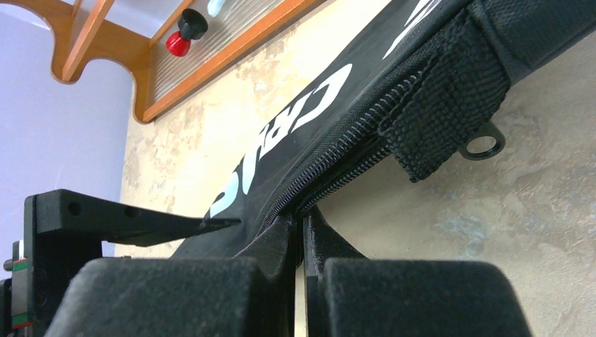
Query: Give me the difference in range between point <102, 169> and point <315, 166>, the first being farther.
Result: 24.7 inches
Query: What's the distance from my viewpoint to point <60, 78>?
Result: 20.2 inches
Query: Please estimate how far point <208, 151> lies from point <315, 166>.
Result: 14.6 inches
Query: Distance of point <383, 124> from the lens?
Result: 4.1 inches
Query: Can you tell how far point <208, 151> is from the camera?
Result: 17.9 inches
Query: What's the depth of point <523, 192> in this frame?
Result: 7.2 inches
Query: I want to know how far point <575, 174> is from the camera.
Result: 6.6 inches
